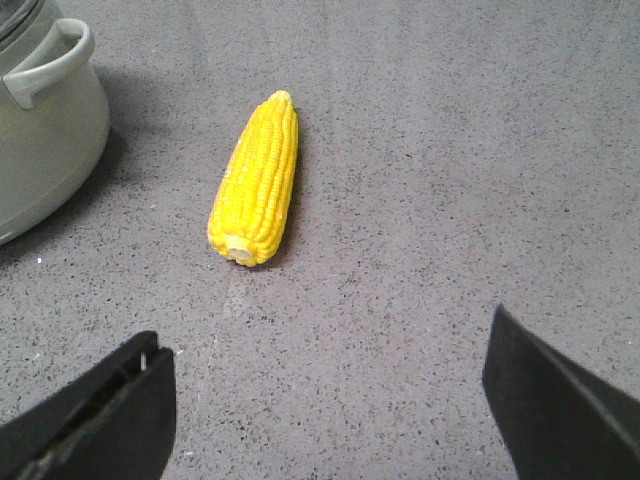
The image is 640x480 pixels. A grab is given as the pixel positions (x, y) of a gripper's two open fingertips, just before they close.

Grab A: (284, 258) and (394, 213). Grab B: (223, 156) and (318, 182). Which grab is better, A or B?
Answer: B

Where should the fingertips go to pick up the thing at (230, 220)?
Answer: [[211, 179], [319, 175]]

